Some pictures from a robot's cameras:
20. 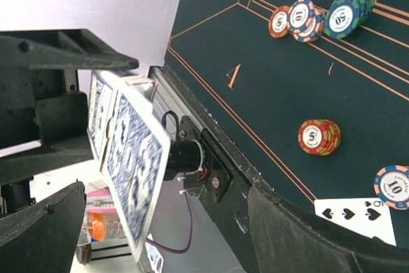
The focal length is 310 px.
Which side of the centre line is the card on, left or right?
right

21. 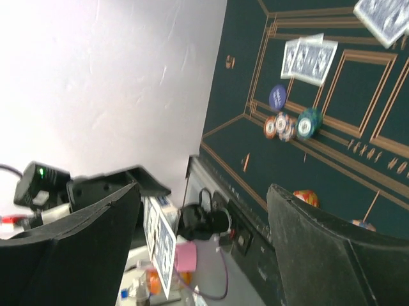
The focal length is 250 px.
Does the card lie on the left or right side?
right

